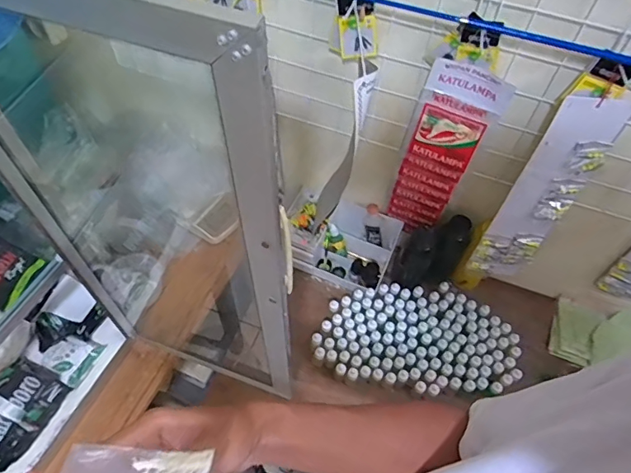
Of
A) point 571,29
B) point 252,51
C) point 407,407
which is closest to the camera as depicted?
point 252,51

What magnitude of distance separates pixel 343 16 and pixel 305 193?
426 millimetres

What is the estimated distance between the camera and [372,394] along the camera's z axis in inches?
34.84

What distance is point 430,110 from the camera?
72.2 centimetres

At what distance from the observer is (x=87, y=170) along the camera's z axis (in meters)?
0.862

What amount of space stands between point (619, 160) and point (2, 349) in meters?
0.923

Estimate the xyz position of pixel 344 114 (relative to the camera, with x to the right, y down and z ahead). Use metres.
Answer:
(0.049, -0.205, 0.807)

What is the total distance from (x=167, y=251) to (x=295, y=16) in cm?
47.3

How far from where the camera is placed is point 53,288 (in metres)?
0.746

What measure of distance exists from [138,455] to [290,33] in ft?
2.002

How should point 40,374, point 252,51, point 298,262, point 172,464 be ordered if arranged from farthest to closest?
1. point 298,262
2. point 40,374
3. point 172,464
4. point 252,51

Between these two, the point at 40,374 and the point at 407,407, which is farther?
the point at 40,374

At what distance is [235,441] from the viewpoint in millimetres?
391

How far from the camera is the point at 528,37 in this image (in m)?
0.572

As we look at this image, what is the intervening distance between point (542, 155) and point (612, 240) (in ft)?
0.853

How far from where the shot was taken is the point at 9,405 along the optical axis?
0.666 meters

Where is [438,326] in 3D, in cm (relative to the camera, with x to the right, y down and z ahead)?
(23.2, 17.0, 90.5)

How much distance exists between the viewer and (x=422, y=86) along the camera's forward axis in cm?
70.5

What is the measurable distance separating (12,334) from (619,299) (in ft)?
3.416

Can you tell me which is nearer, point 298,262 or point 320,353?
point 320,353

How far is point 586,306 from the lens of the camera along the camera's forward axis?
95.8 cm

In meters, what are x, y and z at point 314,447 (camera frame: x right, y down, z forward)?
(-0.001, 0.192, 0.439)

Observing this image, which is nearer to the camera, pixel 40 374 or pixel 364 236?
pixel 40 374
